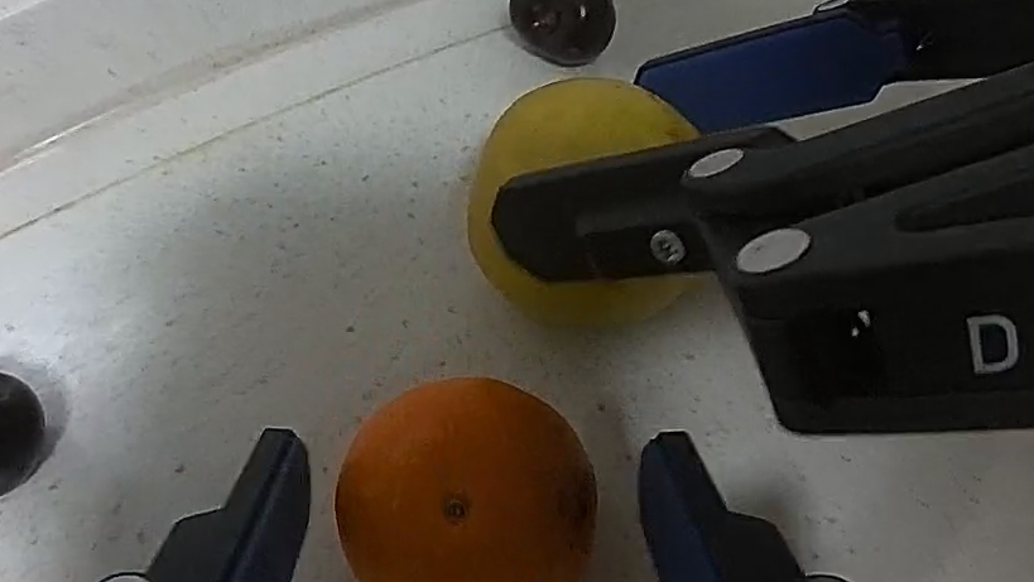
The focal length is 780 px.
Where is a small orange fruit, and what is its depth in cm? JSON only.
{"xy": [465, 489], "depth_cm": 10.5}
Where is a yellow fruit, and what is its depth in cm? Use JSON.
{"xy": [577, 119], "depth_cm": 13.7}
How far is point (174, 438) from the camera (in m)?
0.14
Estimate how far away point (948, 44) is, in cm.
12.0
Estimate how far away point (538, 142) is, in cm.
13.8
